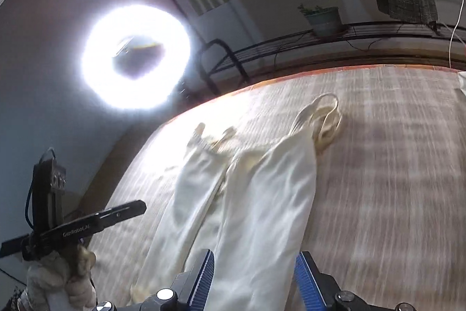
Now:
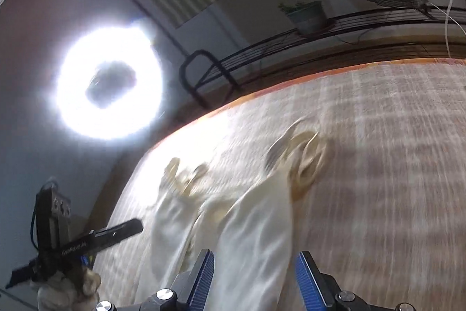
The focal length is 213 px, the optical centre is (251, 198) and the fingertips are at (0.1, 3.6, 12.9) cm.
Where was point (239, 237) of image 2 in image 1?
[272, 176]
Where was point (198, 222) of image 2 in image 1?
[231, 168]
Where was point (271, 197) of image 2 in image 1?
[300, 146]
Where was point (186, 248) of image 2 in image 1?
[215, 192]
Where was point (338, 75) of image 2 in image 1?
[351, 71]
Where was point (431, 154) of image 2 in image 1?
[423, 129]
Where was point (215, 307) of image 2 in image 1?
[245, 236]
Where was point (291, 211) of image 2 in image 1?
[316, 158]
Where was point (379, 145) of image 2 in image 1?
[382, 120]
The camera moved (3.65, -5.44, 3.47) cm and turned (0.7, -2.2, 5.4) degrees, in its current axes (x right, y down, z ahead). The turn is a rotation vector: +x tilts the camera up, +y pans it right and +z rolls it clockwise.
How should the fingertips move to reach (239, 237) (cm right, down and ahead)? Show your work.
Match in image 1: (272, 176)
Lens distortion: small
Without the rotation = (272, 176) rotated by (-0.7, 2.2, -5.4) degrees = (278, 176)
Parallax in y = 176 - 237 = -61 px
Pixels from centre = 176 - 198 = -22 px
Depth = (focal length · move down - pixels from centre · move ahead) / parallax = (213 · (-5.44) - (-22) · 3.47) / (-61) = (-1158.72 - (-76.34)) / (-61) = -1082.38 / (-61) = 17.7 cm
Right of the camera = (x - centre x) · depth / focal length = (239 - 251) · 17.7 / 213 = -1.0 cm
Down from the camera = (y - centre y) · depth / focal length = (237 - 198) · 17.7 / 213 = 3.2 cm
Offset = (right, down, depth) - fingertips = (-1.0, 3.2, 17.7) - (0.1, 3.6, 12.9) = (-1.1, -0.4, 4.8) cm
Would the fingertips close on that exact spot? no
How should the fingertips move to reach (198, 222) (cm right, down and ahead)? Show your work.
Match in image 1: (231, 168)
Lens distortion: small
Without the rotation = (231, 168) rotated by (-0.7, 2.2, -5.4) degrees = (237, 172)
Parallax in y = 172 - 222 = -50 px
Pixels from centre = 172 - 198 = -26 px
Depth = (focal length · move down - pixels from centre · move ahead) / parallax = (213 · (-5.44) - (-26) · 3.47) / (-50) = (-1158.72 - (-90.22)) / (-50) = -1068.5 / (-50) = 21.4 cm
Right of the camera = (x - centre x) · depth / focal length = (198 - 251) · 21.4 / 213 = -5.3 cm
Down from the camera = (y - centre y) · depth / focal length = (222 - 198) · 21.4 / 213 = 2.4 cm
Offset = (right, down, depth) - fingertips = (-5.3, 2.4, 21.4) - (0.1, 3.6, 12.9) = (-5.4, -1.2, 8.5) cm
Would the fingertips close on that exact spot? no
